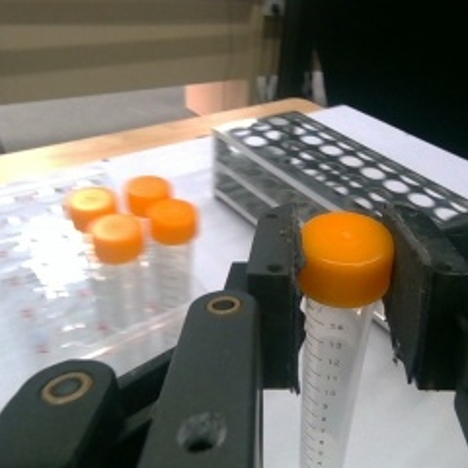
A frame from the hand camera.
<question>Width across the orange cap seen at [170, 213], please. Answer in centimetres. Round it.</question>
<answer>2 centimetres.</answer>
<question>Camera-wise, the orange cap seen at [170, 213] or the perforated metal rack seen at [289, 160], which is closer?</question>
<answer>The orange cap.</answer>
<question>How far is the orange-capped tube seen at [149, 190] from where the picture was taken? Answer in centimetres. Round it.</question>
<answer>19 centimetres.</answer>
